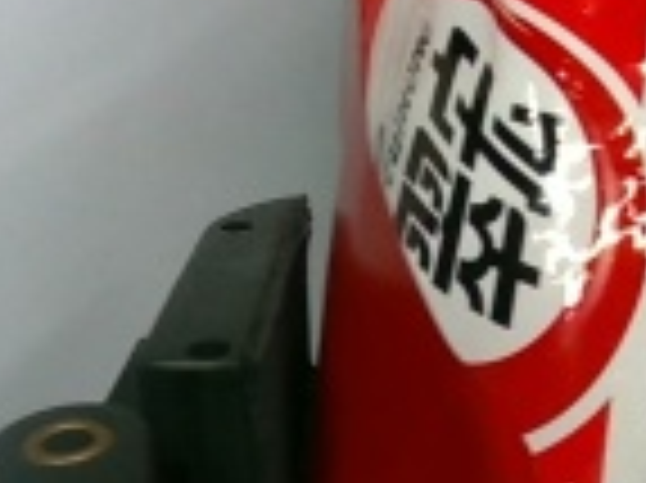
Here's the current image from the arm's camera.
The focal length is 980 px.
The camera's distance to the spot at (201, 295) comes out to 9cm.
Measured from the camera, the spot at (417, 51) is 14cm away.
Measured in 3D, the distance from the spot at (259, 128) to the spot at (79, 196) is 3cm.
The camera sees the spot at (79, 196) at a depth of 15cm.
